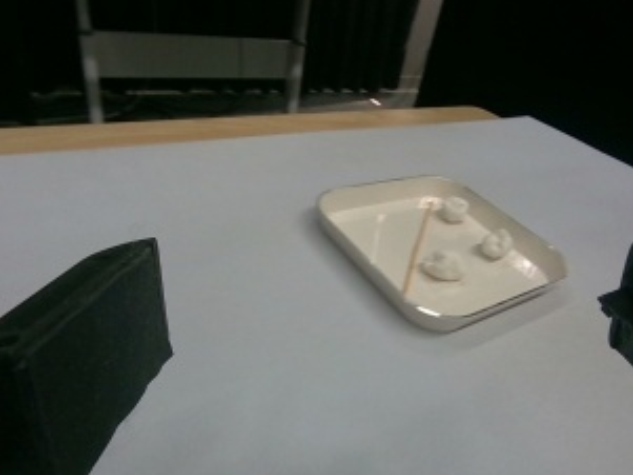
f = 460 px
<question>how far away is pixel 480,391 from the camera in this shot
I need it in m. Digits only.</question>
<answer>0.237</answer>
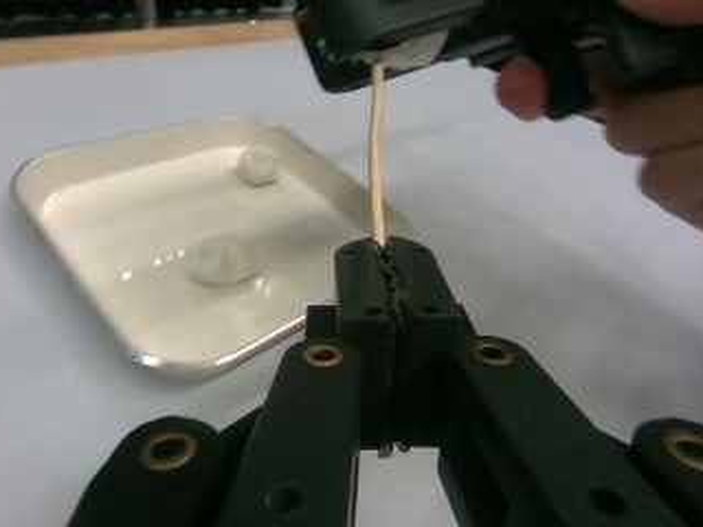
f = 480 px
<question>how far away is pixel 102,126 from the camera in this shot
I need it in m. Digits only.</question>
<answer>0.287</answer>
